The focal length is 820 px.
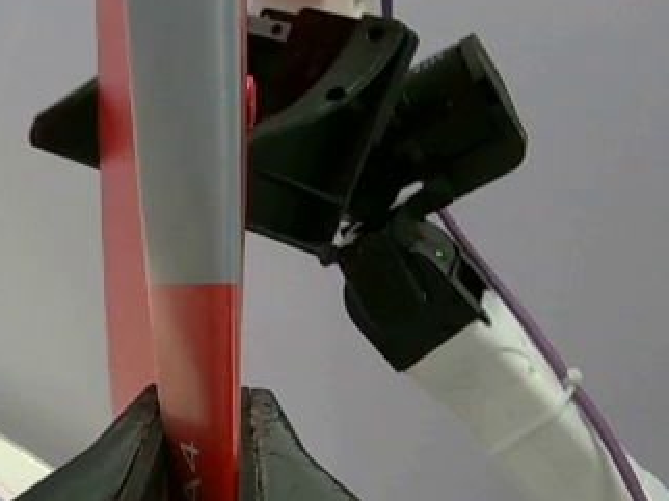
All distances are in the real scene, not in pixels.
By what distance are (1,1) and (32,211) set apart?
210mm

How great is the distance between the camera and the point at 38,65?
2.618 feet

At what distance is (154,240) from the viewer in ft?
0.338

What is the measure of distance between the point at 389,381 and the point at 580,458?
35.9 centimetres

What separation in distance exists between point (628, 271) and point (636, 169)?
0.088 m

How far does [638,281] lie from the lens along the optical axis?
2.421 ft

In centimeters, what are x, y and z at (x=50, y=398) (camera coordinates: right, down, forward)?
(-32.5, 16.9, 89.7)

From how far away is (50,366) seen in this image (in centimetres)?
88.6

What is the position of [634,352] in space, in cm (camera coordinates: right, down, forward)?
(26.5, 9.2, 75.4)

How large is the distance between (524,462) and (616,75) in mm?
367

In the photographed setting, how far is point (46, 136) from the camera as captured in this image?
13.11 inches

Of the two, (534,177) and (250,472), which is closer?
(250,472)

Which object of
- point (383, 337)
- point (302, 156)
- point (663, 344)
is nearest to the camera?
point (302, 156)

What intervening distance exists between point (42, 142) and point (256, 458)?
0.265 metres

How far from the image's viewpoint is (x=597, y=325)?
0.754m

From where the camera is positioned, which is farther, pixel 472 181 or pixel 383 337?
pixel 383 337

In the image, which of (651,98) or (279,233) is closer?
(279,233)

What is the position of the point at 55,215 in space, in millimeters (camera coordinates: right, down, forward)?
(-294, -37, 837)

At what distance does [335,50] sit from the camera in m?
0.366

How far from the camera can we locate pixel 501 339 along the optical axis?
46.1cm

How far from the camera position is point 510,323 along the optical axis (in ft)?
1.576

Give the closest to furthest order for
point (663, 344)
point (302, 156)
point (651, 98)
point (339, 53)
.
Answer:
point (302, 156)
point (339, 53)
point (651, 98)
point (663, 344)

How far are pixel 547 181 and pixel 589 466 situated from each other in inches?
12.74
